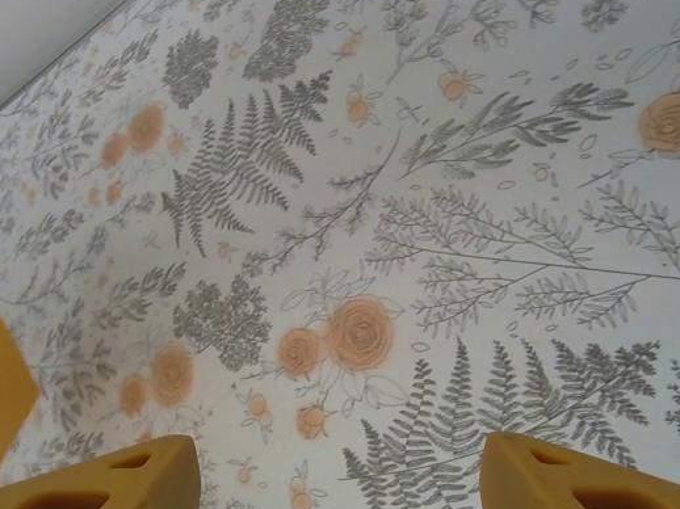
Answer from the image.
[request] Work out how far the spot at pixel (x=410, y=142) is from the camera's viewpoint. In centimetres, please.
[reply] roughly 28.4 cm
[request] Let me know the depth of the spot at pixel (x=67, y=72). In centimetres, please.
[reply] roughly 48.6 cm
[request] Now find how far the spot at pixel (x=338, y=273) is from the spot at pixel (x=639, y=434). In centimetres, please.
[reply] roughly 16.2 cm
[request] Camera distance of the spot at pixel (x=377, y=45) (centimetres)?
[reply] roughly 30.6 cm
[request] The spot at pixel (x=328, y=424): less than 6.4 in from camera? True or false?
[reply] false
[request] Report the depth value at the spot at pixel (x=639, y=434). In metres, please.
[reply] roughly 0.205 m
